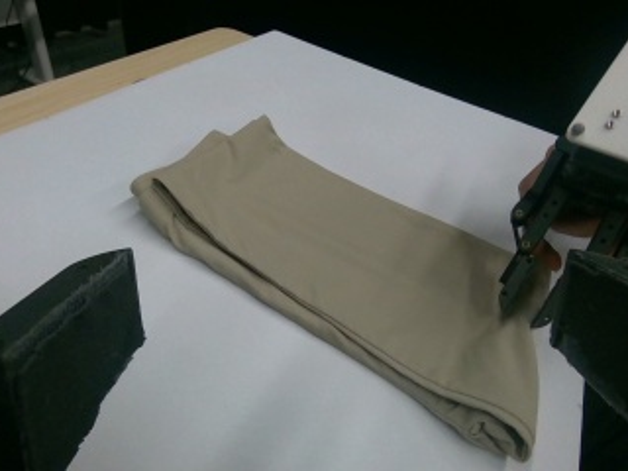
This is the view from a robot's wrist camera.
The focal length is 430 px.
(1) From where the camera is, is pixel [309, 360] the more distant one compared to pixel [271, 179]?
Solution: no
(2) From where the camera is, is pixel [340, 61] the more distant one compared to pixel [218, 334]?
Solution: yes
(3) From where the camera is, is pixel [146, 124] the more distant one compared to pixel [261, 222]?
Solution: yes
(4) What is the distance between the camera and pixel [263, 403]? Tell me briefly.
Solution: The camera's distance to pixel [263, 403] comes out to 237 millimetres.
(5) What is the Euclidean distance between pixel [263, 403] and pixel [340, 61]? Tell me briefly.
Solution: Between pixel [263, 403] and pixel [340, 61], the distance is 522 millimetres.
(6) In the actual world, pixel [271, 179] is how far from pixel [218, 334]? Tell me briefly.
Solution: Pixel [271, 179] and pixel [218, 334] sit about 163 millimetres from each other.
